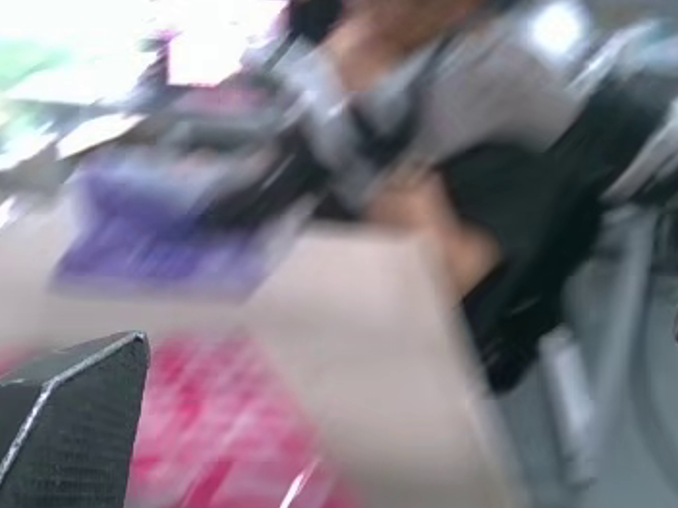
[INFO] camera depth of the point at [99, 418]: 83 millimetres
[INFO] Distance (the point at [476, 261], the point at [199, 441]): 617 millimetres
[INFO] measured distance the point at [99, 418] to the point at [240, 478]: 218 millimetres
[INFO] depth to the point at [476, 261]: 885 millimetres
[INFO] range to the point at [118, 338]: 94 millimetres
